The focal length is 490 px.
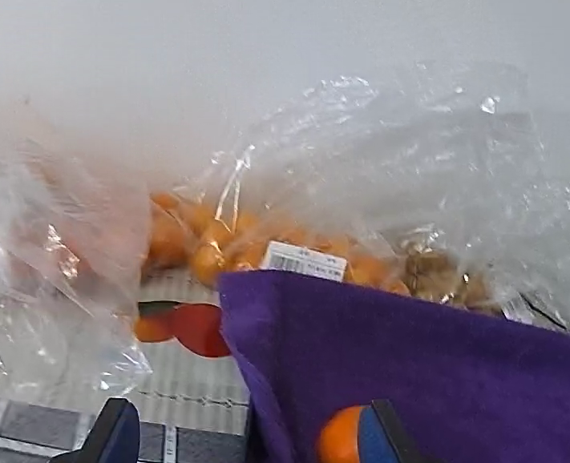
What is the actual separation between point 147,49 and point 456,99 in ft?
0.79

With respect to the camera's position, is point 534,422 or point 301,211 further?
point 301,211

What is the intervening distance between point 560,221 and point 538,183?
39 mm

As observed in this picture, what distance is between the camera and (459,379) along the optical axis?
1.004 feet

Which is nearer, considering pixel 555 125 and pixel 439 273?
pixel 439 273

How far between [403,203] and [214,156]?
0.16 meters

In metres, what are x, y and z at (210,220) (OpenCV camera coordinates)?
(-0.054, -0.008, 0.355)

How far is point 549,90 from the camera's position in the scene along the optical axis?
16.33 inches

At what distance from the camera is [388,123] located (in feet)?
1.20

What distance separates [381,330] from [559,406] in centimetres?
14.9

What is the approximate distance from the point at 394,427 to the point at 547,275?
0.35m

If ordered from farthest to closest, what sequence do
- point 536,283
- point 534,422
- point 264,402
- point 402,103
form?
point 536,283 → point 402,103 → point 534,422 → point 264,402

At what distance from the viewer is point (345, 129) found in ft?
1.20

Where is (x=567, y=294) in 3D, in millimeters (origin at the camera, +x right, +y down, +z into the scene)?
(250, 49, 383)

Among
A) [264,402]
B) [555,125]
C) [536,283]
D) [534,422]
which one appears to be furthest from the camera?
[555,125]

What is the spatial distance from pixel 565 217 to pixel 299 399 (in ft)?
0.96

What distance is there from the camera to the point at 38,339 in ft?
0.74

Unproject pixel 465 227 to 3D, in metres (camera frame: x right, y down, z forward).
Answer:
(0.151, -0.005, 0.396)

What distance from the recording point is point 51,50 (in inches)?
14.16

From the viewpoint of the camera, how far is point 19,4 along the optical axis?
33.8 centimetres

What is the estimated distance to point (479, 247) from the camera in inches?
15.14

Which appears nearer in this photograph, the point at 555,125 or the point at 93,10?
the point at 93,10

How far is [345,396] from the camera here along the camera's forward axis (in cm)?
26.8
